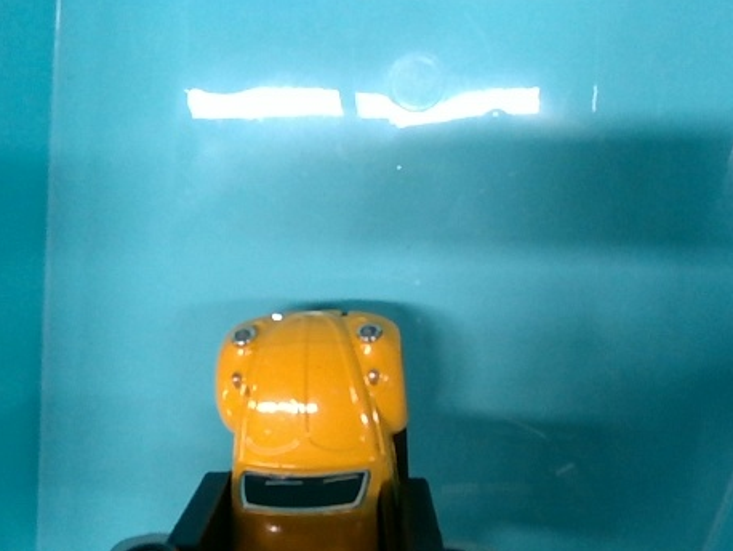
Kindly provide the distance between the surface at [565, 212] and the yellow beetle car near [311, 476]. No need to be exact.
4 inches
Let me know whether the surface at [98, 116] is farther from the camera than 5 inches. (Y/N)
Y
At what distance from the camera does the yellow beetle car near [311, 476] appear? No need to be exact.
6 inches
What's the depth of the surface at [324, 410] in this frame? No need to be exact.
6 inches
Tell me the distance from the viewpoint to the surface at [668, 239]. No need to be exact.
6 inches
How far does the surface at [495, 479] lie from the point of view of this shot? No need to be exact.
7 inches
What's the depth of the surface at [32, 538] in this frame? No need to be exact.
9 inches
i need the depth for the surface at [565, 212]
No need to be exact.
7 inches
